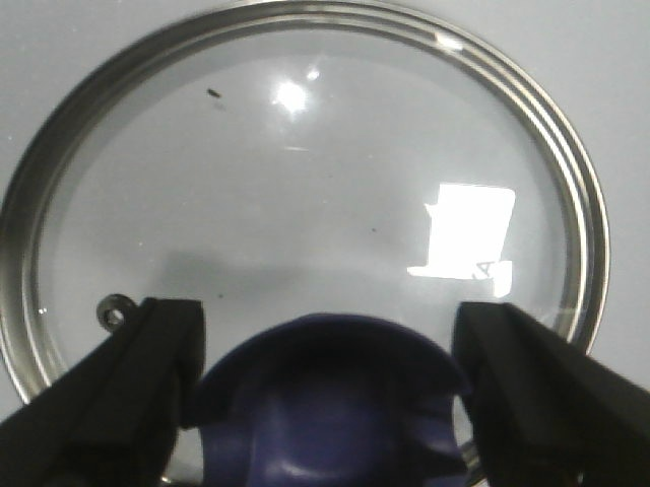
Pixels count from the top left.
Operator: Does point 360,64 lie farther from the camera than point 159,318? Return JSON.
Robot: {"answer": true}
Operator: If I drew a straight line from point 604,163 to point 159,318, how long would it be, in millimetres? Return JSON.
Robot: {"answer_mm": 130}
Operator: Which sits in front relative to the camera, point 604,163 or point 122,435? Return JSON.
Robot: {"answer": "point 122,435"}
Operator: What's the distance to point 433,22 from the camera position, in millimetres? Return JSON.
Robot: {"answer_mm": 127}
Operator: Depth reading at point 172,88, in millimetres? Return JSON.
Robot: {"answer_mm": 128}
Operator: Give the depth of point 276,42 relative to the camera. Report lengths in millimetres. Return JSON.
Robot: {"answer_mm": 127}
